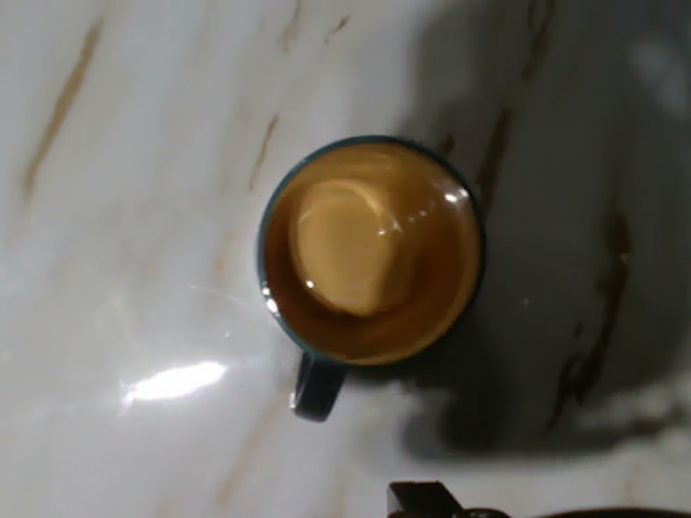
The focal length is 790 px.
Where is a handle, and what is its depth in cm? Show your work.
Position in the image: (319, 371)
Endpoints: (297, 383), (337, 395)
Size in the image = √((337 − 297)² + (395 − 383)²) = 42 px
Physical size ≈ 1.6 cm
Distance from the camera = focal length × physical size / size in the image = 790 × 1.6 / 42 = 30.1 cm
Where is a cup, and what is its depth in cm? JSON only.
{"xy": [370, 234], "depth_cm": 37.9}
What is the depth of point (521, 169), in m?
0.381
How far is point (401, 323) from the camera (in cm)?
36.2
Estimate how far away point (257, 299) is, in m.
0.382
